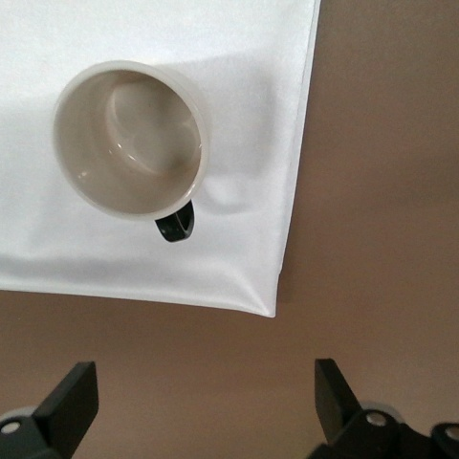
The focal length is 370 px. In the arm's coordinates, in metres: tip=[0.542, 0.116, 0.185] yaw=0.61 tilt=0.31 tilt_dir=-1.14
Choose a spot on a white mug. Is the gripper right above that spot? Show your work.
White mug: at (129, 140)
Where the gripper would land: (228, 215)
Gap right in the picture ≈ -0.081 m
Gap up in the picture ≈ 0.065 m
Picture right, in the arm's axes = (cos(yaw), sin(yaw)) = (cos(0.61), sin(0.61)) = (0.820, 0.573)
Picture up, in the arm's axes = (-sin(yaw), cos(yaw)) = (-0.573, 0.820)
Move = gap right × picture right + gap up × picture up = -0.081 × (0.820, 0.573) + 0.065 × (-0.573, 0.820) = (-0.104, 0.007) m
New position = tip + move = (0.542, 0.116) + (-0.104, 0.007) = (0.438, 0.123) m
Length of the move = √((-0.104)² + 0.007²) = 0.104 m
Lined up (within 0.02 m)? 0.104 ≥ 0.02, so no
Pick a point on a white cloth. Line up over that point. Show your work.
White cloth: at (0, 97)
Where the gripper would land: (228, 215)
Gap right in the picture ≈ -0.183 m
Gap up in the picture ≈ 0.100 m
Picture right, in the arm's axes = (cos(yaw), sin(yaw)) = (cos(0.61), sin(0.61)) = (0.820, 0.573)
Picture up, in the arm's axes = (-sin(yaw), cos(yaw)) = (-0.573, 0.820)
Move = gap right × picture right + gap up × picture up = -0.183 × (0.820, 0.573) + 0.100 × (-0.573, 0.820) = (-0.207, -0.023) m
New position = tip + move = (0.542, 0.116) + (-0.207, -0.023) = (0.335, 0.093) m
Length of the move = √((-0.207)² + (-0.023)²) = 0.208 m
Lined up already (within 0.02 m)? 0.208 ≥ 0.02, so no
